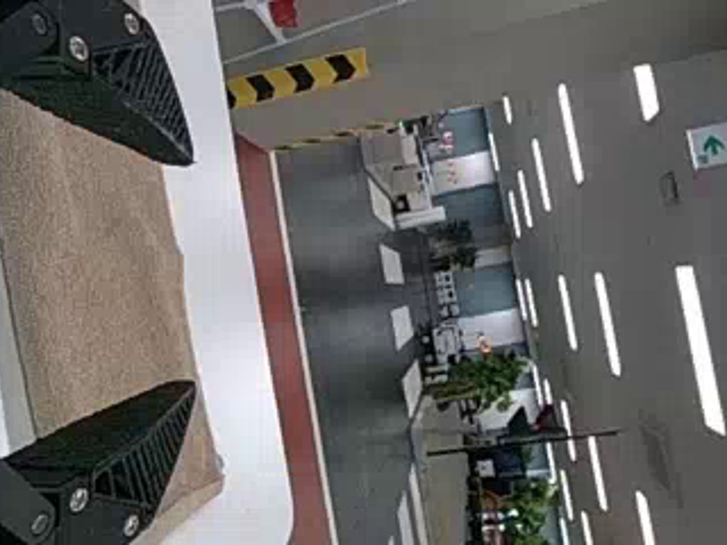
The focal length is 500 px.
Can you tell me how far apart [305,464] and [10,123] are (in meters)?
2.953

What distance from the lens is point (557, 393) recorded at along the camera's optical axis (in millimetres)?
8817

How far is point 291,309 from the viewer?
3159mm

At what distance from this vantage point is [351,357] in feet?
14.328

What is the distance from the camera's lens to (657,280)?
4231 mm

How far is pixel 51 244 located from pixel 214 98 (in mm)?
313

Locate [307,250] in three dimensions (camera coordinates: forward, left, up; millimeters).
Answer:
(3690, 410, 161)

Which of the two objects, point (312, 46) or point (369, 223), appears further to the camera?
point (369, 223)

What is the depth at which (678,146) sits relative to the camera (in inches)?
133.44

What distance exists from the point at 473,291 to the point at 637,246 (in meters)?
5.328

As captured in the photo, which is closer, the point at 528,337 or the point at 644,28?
the point at 644,28

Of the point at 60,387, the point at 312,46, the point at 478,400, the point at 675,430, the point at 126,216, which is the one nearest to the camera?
the point at 60,387

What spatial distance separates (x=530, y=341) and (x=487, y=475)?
2.757 metres

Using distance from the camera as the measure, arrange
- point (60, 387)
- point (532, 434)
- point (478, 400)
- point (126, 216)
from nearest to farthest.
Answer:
point (60, 387), point (126, 216), point (532, 434), point (478, 400)

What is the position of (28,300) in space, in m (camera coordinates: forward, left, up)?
(0.300, 0.200, -0.017)

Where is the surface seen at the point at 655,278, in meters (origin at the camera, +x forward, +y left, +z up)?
(4.264, -2.594, -0.050)

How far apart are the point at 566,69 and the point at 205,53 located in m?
2.405

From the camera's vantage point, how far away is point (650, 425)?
5.047 m

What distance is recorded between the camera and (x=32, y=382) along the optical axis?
296 mm

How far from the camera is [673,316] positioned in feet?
13.148

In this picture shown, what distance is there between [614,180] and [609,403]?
3307 mm

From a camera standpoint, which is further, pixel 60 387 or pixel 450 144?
pixel 450 144

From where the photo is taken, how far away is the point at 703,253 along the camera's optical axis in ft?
10.878
